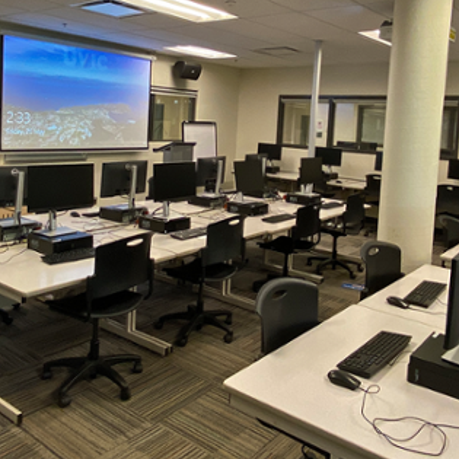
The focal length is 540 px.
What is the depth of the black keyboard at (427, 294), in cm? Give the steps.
Endpoints: (403, 301), (446, 284)
Actual size ~ 25.1 cm
Size in the image = sqrt((446 - 403)**2 + (301 - 284)**2) = 46 px
Depth = focal length * actual size / size in the image = 540 * 25.1 / 46 = 294.7 cm
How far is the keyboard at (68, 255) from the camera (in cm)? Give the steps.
Endpoints: (43, 261), (95, 251)
Actual size ~ 32.3 cm
Size in the image = sqrt((95 - 43)**2 + (261 - 251)**2) = 53 px
Depth = focal length * actual size / size in the image = 540 * 32.3 / 53 = 329.1 cm
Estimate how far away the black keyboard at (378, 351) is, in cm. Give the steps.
Endpoints: (336, 367), (411, 337)
Actual size ~ 31.7 cm
Size in the image = sqrt((411 - 336)**2 + (367 - 337)**2) = 81 px
Depth = focal length * actual size / size in the image = 540 * 31.7 / 81 = 211.3 cm
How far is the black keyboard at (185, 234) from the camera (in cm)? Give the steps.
Endpoints: (170, 236), (206, 229)
Actual size ~ 28.4 cm
Size in the image = sqrt((206 - 170)**2 + (236 - 229)**2) = 37 px
Depth = focal length * actual size / size in the image = 540 * 28.4 / 37 = 414.5 cm
